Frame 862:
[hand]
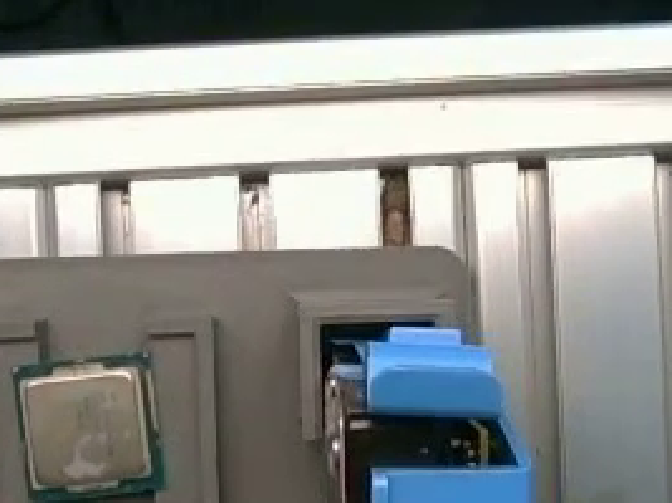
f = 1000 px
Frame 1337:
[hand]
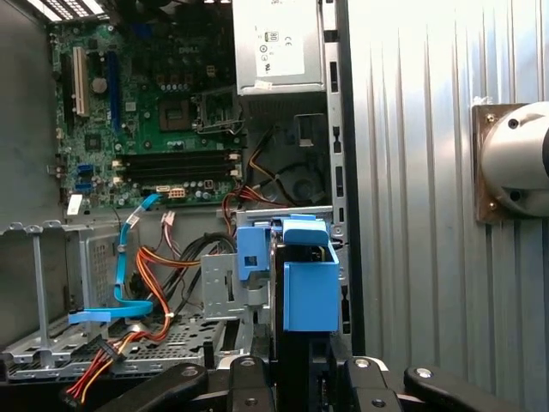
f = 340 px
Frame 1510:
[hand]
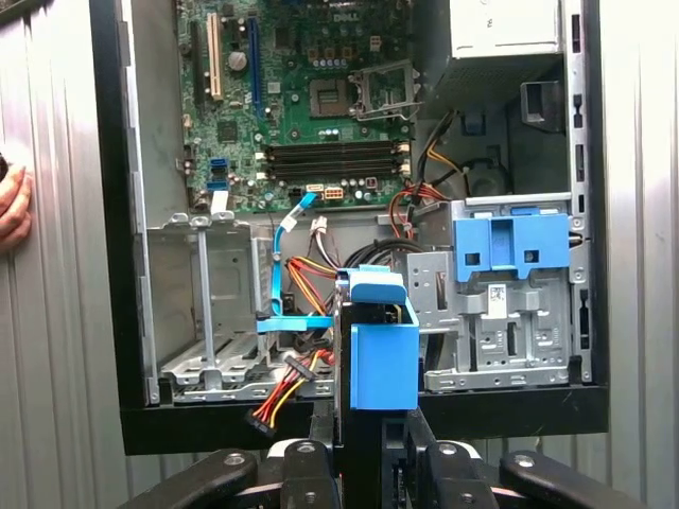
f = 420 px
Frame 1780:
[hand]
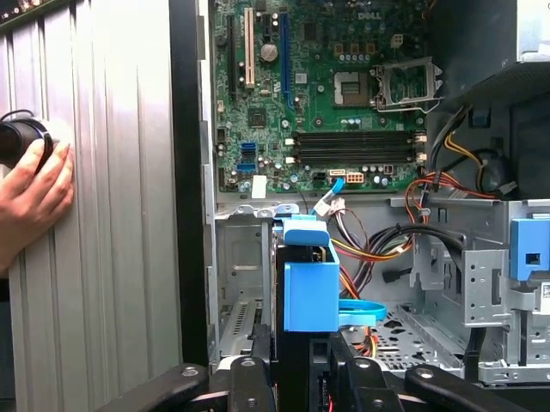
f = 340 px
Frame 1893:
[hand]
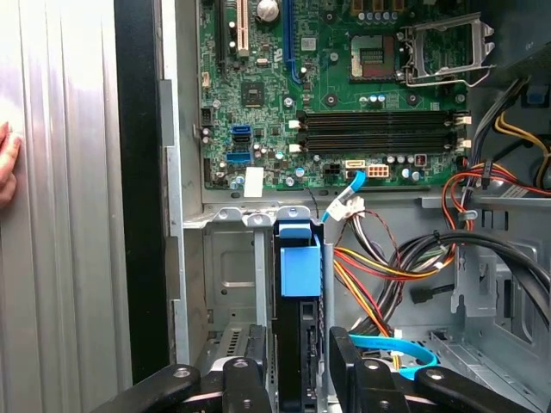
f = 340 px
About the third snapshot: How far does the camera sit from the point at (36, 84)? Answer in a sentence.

Relative to the camera, the point at (36, 84) sits at a depth of 47.1 cm.

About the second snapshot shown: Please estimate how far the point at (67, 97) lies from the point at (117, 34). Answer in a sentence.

A straight line from the point at (67, 97) to the point at (117, 34) would be 10.5 cm long.

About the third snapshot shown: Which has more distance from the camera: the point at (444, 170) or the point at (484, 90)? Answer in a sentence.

Measured from the camera, the farther of the point at (484, 90) and the point at (444, 170) is the point at (444, 170).

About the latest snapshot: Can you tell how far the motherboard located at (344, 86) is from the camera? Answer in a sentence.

From the lens, the motherboard located at (344, 86) is about 31.3 cm away.

